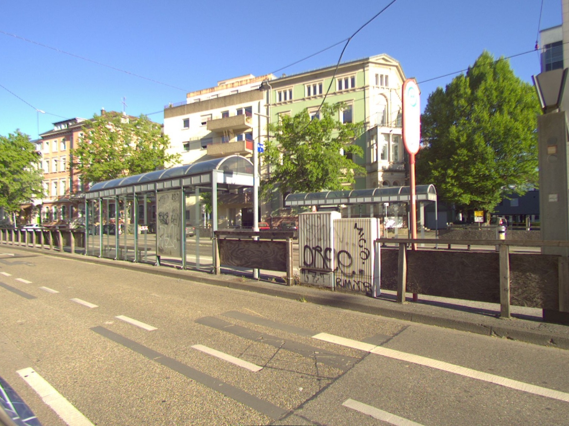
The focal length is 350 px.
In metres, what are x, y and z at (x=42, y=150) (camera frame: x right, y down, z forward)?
(-40.17, -10.13, 58.57)

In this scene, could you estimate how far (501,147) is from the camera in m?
25.8

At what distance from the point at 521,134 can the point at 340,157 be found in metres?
13.0

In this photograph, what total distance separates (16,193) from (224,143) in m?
38.2

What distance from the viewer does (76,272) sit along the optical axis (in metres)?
10.5

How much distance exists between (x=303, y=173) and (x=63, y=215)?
44.9 m

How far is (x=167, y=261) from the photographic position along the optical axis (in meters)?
12.1

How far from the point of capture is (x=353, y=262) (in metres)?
6.24

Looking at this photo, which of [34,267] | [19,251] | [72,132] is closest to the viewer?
[34,267]

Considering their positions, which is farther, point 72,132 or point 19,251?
point 72,132

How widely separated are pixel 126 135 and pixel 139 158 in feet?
12.3

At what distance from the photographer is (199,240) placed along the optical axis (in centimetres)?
928

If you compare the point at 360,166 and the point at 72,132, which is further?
the point at 72,132

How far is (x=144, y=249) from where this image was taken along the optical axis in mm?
11592

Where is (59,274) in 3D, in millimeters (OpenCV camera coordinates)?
(-6437, 1716, 10134)

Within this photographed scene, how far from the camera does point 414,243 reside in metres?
5.72

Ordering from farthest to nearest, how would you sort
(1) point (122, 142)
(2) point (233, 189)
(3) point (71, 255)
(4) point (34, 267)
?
(1) point (122, 142), (3) point (71, 255), (4) point (34, 267), (2) point (233, 189)

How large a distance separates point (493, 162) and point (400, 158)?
26.5 ft

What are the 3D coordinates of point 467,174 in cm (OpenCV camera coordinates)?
(1364, -281, 2649)

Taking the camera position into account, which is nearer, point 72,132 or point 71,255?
point 71,255

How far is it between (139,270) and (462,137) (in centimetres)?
2549

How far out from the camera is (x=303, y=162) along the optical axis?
95.9ft

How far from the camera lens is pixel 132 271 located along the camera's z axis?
33.9 feet
